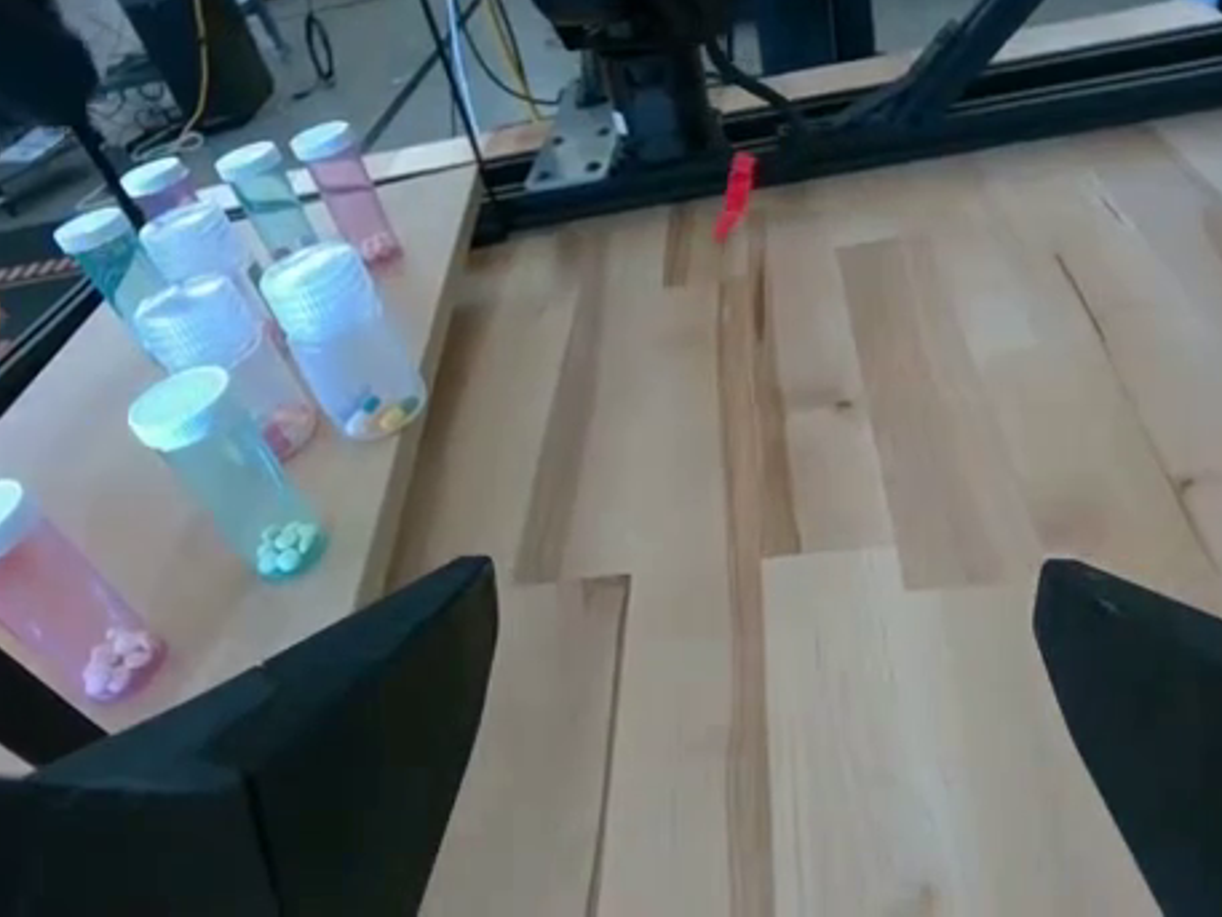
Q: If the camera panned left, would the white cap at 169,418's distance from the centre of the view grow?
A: no
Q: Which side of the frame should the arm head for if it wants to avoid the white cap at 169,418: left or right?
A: right
